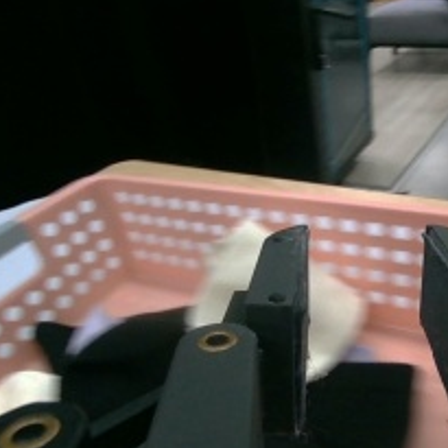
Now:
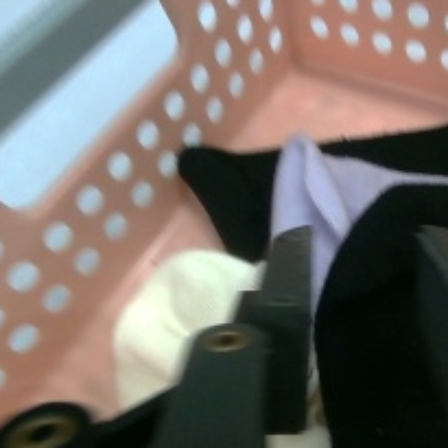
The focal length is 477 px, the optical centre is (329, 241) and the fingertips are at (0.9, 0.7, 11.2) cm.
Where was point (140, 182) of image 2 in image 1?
[3, 342]
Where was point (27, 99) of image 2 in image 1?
out of view
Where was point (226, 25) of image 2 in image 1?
[75, 254]
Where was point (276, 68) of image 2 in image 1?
[114, 279]
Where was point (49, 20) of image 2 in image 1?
out of view
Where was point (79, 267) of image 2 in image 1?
out of view
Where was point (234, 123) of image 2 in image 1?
[80, 310]
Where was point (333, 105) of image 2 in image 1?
[148, 299]
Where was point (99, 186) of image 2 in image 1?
out of view
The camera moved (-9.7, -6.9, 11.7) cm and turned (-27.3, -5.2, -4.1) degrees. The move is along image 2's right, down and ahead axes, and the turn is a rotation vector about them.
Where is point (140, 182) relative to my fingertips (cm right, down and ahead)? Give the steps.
In image 1: (3, 342)
Lens distortion: small
With the camera's turn undone = (3, 342) rotated by (27.3, 5.2, 4.1) degrees = (58, 89)
Parallax in y = 89 − 182 = -93 px
Pixels from centre = 89 − 241 = -152 px
Depth = (focal length × move down − pixels from centre × move ahead) ÷ parallax = (477 × (-6.9) − (-152) × 11.7) ÷ (-93) = (-3291.3 − (-1778.4)) ÷ (-93) = -1512.9 ÷ (-93) = 16.3 cm
Right of the camera = (x − centre x) × depth ÷ focal length = (140 − 329) × 16.3 ÷ 477 = -6.5 cm
Down from the camera = (y − centre y) × depth ÷ focal length = (182 − 241) × 16.3 ÷ 477 = -2.0 cm
From the fingertips = (right, down, depth) − fingertips = (-6.5, -2.0, 16.3) − (0.9, 0.7, 11.2) = (-7.4, -2.7, 5.1) cm
Between the fingers? no
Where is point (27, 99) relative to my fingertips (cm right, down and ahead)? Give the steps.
In image 1: out of view, so can't triangulate
Depth by eye ≈ 12.7 cm
Right of the camera = (x − centre x) × depth ÷ focal length = (27 − 329) × 12.7 ÷ 477 = -8.0 cm
Down from the camera = (y − centre y) × depth ÷ focal length = (99 − 241) × 12.7 ÷ 477 = -3.8 cm
From the fingertips = (right, down, depth) − fingertips = (-8.0, -3.8, 12.7) − (0.9, 0.7, 11.2) = (-8.9, -4.5, 1.5) cm
Between the fingers? no
